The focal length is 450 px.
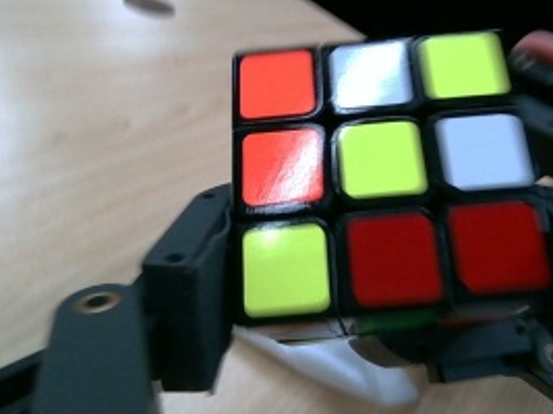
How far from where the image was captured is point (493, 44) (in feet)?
0.306

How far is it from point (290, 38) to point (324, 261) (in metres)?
0.465

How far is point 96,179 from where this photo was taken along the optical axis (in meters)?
0.268

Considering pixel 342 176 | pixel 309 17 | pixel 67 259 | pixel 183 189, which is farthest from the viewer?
pixel 309 17

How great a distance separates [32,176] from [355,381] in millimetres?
199

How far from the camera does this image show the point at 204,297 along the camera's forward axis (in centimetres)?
7.7

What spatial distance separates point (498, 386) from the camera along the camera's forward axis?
0.752 feet

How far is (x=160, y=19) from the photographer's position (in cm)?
44.4

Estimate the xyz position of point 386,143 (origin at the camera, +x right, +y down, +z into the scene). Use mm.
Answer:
(23, -13, 90)

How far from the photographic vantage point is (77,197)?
0.833 feet

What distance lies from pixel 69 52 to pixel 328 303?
34.4 cm

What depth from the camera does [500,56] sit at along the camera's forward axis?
3.63 inches

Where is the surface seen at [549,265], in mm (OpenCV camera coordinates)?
(51, 11, 78)

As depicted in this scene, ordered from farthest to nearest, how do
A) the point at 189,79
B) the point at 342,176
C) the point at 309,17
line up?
the point at 309,17 > the point at 189,79 > the point at 342,176

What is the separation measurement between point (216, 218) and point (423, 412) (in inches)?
6.83

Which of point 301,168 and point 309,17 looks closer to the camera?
point 301,168

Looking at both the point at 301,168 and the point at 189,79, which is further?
the point at 189,79

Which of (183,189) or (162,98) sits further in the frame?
(162,98)

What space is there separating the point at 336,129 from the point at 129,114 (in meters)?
0.254

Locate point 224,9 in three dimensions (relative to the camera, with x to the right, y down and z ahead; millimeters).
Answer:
(-56, -221, 512)

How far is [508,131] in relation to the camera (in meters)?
0.086

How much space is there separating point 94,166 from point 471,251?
0.241 m

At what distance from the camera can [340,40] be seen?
1.805 feet
